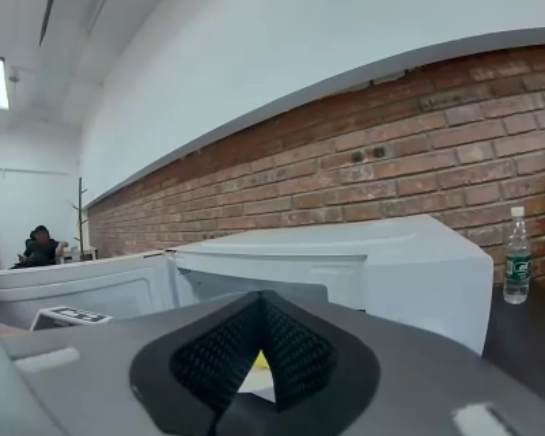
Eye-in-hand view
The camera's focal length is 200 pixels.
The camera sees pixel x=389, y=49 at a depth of 40.1 cm.
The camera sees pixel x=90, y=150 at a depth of 225.9 cm.
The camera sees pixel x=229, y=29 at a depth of 68.7 cm.
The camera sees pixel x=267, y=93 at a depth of 62.5 cm.
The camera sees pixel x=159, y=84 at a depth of 102.8 cm.
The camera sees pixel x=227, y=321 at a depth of 8.6 cm.
